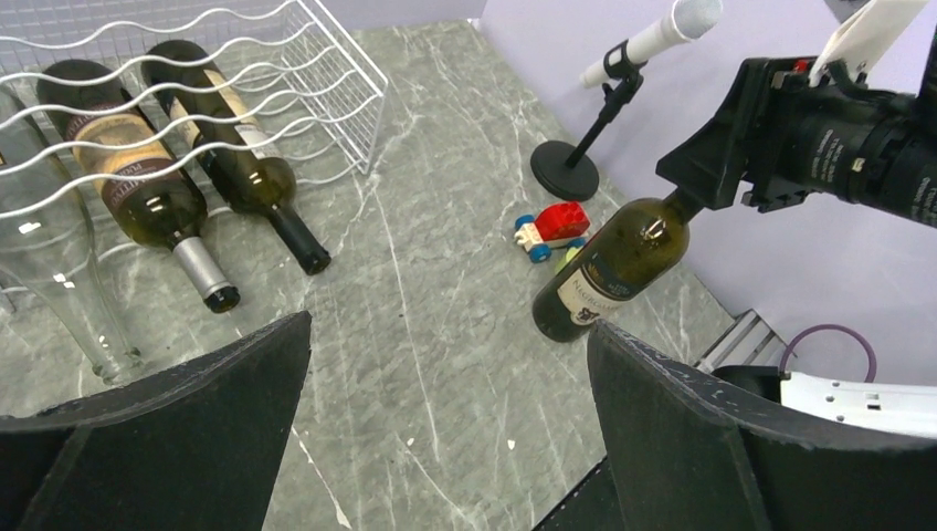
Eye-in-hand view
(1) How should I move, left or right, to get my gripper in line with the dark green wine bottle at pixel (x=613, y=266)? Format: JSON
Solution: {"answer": "right"}
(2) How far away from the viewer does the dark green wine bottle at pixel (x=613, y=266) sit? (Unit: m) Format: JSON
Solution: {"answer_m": 0.458}
